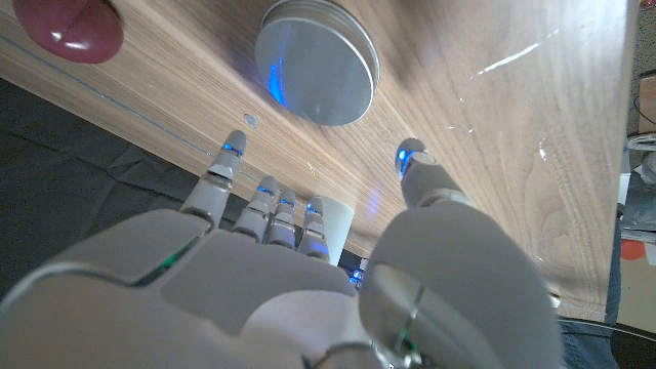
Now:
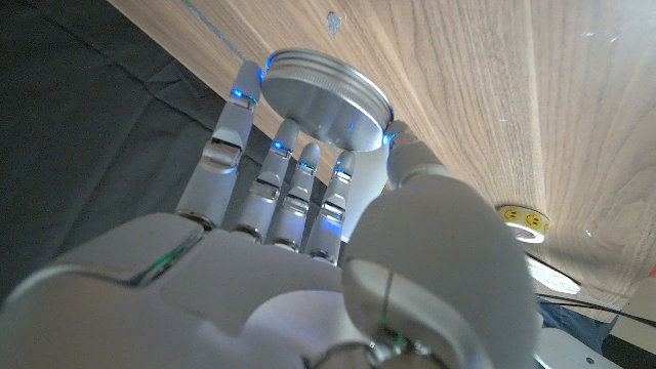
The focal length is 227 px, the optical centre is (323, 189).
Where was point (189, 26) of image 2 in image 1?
[135, 121]
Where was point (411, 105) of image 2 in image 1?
[343, 173]
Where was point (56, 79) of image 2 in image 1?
[10, 186]
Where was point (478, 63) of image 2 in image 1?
[378, 146]
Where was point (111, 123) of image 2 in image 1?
[71, 217]
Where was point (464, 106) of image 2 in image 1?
[385, 173]
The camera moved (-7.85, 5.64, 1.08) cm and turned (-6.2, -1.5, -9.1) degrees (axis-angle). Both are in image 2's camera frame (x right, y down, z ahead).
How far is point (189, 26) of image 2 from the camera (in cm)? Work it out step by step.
Same point in image 1: (135, 121)
Lens distortion: small, but non-square pixels can throw off triangulation
Depth by eye ≈ 43.0 cm
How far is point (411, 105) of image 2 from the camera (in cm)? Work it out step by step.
Same point in image 1: (343, 173)
Lens distortion: small
Corrected for the turn = (343, 173) rotated by (6.2, 1.5, 9.1) degrees = (354, 152)
Disparity in x = 354 - 411 = -57 px
Pixels from centre = 354 - 323 = 31 px
Depth = (focal length × move right - pixels from centre × move ahead) / disparity = (227 × (-7.85) - 31 × 1.08) / (-57) = (-1781.95 - 33.48) / (-57) = -1815.43 / (-57) = 31.8 cm
